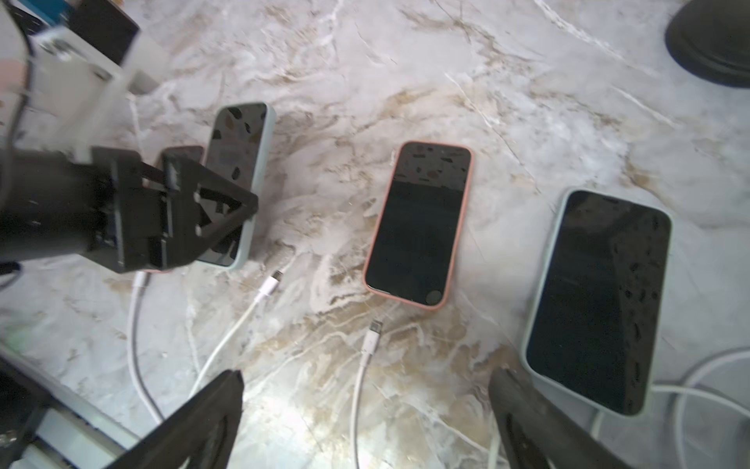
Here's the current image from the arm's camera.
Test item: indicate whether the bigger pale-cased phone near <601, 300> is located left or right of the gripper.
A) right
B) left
A)

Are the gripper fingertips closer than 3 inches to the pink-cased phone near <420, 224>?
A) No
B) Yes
A)

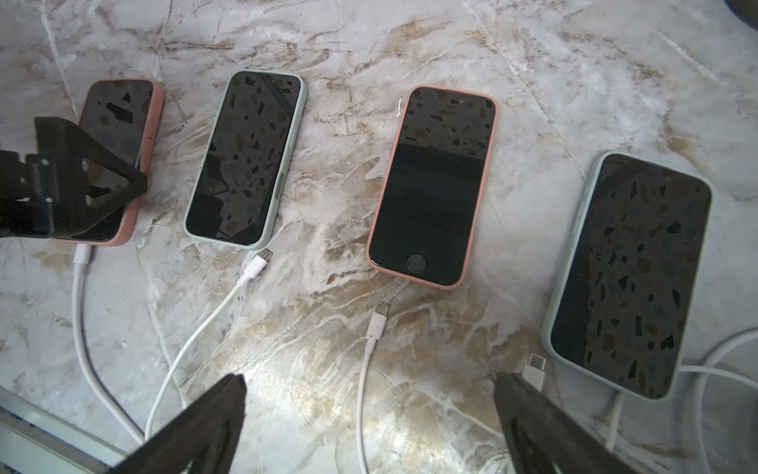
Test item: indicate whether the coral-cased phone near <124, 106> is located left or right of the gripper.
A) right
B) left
B)

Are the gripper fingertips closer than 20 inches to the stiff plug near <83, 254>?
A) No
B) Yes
B)

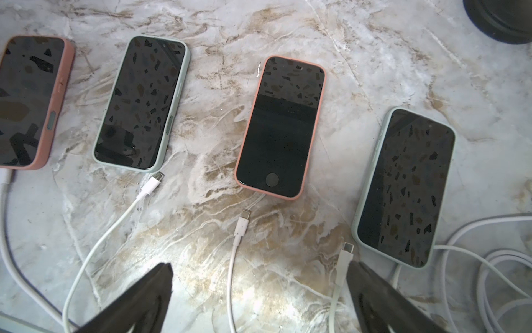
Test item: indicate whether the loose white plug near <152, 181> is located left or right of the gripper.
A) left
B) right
A)

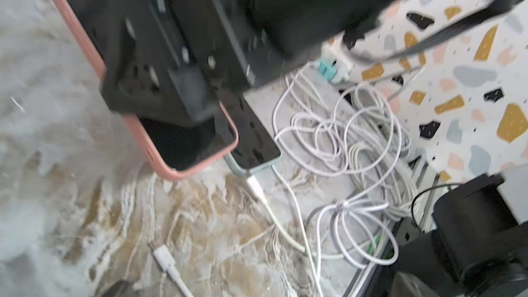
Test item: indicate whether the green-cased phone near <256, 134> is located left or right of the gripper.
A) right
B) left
B)

